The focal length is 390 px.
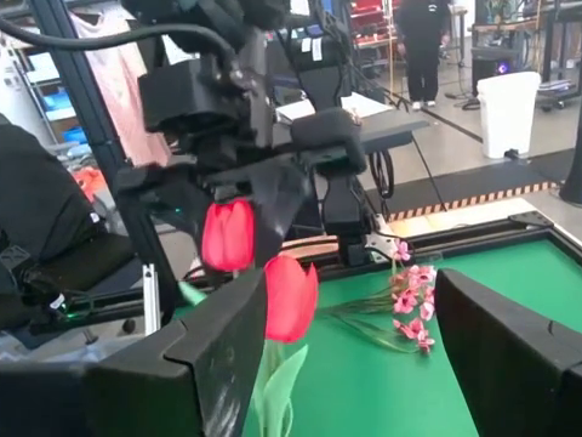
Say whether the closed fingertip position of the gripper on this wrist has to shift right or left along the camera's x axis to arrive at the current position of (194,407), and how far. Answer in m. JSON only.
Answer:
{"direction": "left", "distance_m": 0.033}

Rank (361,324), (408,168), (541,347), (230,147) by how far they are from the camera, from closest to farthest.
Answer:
(541,347)
(230,147)
(361,324)
(408,168)

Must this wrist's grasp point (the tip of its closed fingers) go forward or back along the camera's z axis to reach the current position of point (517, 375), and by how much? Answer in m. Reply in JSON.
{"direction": "back", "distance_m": 0.042}

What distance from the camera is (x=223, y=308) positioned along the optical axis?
8.0 cm

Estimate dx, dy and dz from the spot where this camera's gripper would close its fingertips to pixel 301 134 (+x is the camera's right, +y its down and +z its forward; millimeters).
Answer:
(-11, -75, 150)

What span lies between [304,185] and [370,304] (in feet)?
1.392

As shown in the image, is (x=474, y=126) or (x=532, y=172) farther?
(x=474, y=126)

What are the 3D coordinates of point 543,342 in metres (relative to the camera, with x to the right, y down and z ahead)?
(0.043, 0.021, 0.062)

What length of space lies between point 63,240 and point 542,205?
8.856ft

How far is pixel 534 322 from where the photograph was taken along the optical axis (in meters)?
0.070

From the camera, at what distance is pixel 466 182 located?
9.732ft

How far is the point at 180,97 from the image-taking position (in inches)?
9.44

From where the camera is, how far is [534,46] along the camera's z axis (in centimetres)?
387.1

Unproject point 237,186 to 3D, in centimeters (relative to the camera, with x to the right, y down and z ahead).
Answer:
(-3.7, -2.3, 27.9)

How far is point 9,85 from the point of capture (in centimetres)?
379.7

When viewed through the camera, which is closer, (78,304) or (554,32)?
(78,304)

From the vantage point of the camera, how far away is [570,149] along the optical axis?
3.097 m

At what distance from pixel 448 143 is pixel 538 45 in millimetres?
1402

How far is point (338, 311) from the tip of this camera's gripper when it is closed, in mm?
569

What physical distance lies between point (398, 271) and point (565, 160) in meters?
3.031

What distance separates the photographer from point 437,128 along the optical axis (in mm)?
4331

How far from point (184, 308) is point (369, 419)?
42.4cm

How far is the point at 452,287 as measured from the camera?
9.1 cm

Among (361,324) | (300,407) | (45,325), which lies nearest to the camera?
(300,407)

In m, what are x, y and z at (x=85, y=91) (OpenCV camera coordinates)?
(-0.303, -0.187, 0.595)

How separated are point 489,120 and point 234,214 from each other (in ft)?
11.546

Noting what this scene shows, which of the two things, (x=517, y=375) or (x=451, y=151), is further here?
(x=451, y=151)
